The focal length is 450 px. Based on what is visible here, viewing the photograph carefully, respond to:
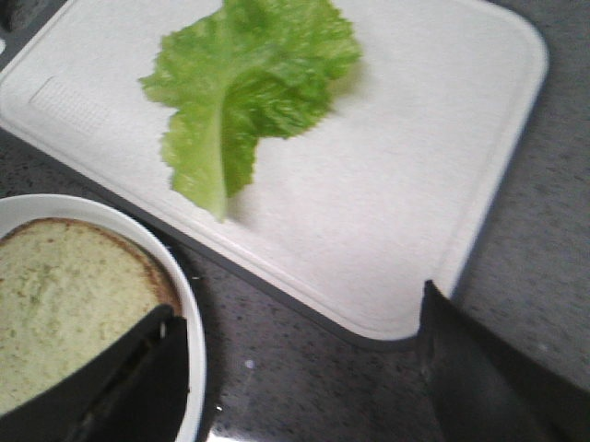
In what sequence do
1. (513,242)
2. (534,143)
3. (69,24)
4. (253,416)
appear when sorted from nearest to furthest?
(253,416), (513,242), (534,143), (69,24)

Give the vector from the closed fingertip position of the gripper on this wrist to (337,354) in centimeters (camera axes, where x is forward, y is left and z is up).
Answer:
(11.7, -2.0, -4.2)

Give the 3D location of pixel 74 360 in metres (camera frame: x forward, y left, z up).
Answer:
(0.210, 0.100, -0.069)

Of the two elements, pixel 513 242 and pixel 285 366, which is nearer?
pixel 285 366

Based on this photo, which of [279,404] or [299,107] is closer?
[279,404]

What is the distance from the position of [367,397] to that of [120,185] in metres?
0.178

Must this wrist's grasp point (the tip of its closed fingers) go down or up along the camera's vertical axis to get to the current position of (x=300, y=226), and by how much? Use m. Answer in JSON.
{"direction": "up", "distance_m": 0.023}

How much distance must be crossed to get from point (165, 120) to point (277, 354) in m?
0.155

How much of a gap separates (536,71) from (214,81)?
19.6 cm

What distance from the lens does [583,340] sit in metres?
0.233

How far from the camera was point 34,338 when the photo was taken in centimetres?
21.5

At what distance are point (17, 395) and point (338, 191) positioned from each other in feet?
0.607

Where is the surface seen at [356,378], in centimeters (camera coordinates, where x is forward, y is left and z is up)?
(22.9, -3.2, -8.4)

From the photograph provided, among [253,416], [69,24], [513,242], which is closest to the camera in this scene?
[253,416]

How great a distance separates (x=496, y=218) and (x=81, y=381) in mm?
235

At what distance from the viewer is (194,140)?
25.7 centimetres

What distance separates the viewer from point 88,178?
0.871 feet

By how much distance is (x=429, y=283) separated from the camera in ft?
0.779

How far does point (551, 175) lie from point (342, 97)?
13.0 centimetres

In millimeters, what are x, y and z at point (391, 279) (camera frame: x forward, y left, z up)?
(239, -52, -36)

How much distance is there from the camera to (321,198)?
0.844ft

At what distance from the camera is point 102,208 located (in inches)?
9.47

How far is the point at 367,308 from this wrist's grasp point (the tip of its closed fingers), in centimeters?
12.4

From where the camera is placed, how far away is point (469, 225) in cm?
24.8

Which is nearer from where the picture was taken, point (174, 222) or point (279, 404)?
point (279, 404)

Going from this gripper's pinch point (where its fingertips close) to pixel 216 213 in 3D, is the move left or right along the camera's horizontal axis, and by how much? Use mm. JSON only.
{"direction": "left", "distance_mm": 42}

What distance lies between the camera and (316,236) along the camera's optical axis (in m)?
0.249
